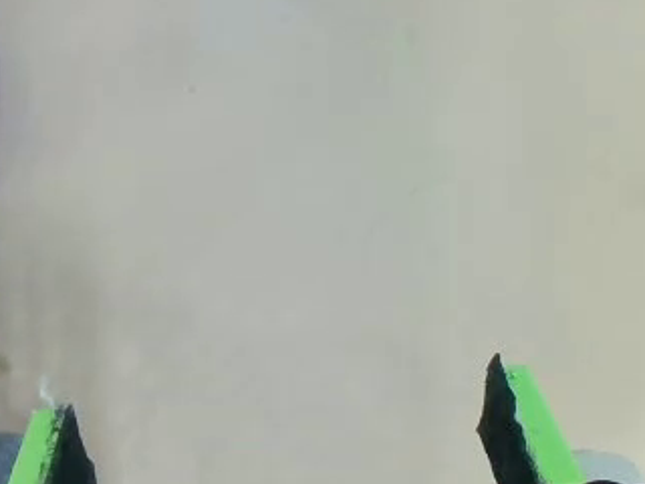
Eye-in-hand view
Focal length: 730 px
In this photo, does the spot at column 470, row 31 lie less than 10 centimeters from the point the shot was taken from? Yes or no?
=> No.
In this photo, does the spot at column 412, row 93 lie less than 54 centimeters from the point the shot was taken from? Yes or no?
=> Yes.
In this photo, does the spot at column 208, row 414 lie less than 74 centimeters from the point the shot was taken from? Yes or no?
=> Yes.
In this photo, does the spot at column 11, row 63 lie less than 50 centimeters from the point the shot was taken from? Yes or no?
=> Yes.
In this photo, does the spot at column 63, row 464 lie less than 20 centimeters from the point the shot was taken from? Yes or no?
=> Yes.
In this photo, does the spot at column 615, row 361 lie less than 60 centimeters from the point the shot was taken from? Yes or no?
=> Yes.
